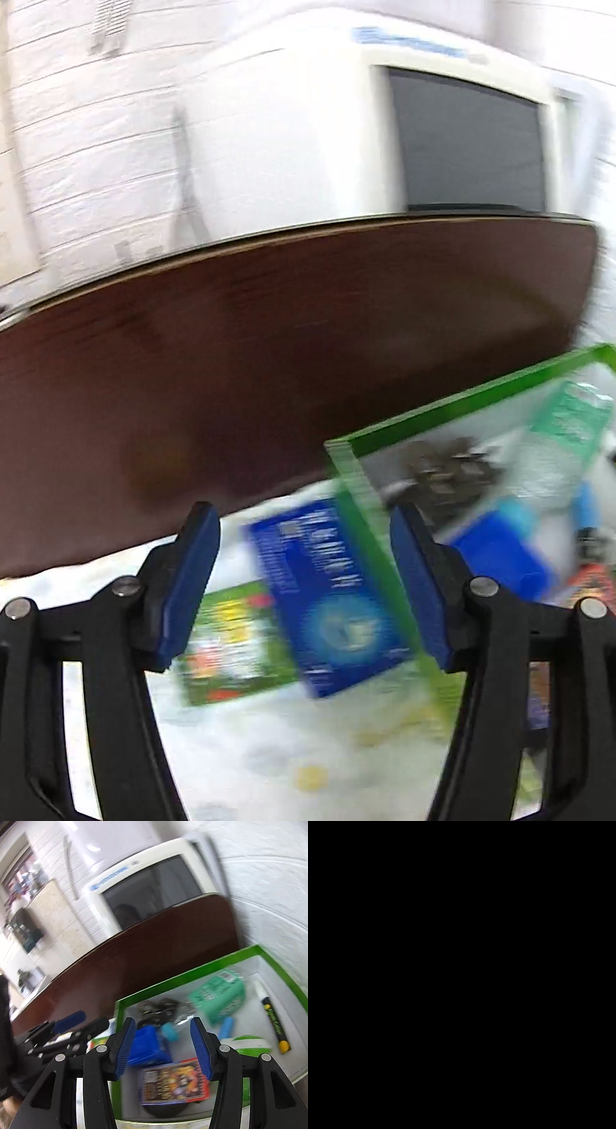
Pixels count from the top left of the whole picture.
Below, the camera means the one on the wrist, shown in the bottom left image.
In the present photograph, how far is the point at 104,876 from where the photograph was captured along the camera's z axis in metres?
0.206

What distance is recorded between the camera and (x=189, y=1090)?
0.129m

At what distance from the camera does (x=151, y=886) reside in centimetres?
21.8

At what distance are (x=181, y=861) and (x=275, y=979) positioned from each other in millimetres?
253

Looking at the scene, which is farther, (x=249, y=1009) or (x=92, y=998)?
(x=92, y=998)

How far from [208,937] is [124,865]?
193mm

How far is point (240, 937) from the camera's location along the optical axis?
22.2 centimetres

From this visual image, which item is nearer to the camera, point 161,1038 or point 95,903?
point 161,1038

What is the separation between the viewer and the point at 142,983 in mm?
266

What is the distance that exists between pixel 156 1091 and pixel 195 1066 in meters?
0.061

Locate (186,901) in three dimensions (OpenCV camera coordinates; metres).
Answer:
(0.045, -0.107, 0.189)

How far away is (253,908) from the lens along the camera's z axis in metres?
0.170

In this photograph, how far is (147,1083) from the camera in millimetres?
158

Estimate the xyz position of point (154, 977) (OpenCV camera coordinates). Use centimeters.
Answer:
(0.1, 0.4, 26.1)

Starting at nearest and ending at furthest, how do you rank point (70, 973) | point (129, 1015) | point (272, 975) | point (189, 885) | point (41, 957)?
point (272, 975)
point (189, 885)
point (70, 973)
point (129, 1015)
point (41, 957)

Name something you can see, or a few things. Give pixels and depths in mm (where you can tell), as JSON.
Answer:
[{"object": "colourful card pack", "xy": [175, 1081], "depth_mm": 146}, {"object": "teal-labelled clear plastic bottle", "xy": [218, 997]}, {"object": "black-and-yellow marker", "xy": [274, 1022], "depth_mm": 153}, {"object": "green-rimmed white cardboard box", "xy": [304, 998]}]

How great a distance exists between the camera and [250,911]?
7.31 inches

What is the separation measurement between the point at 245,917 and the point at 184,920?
117 mm
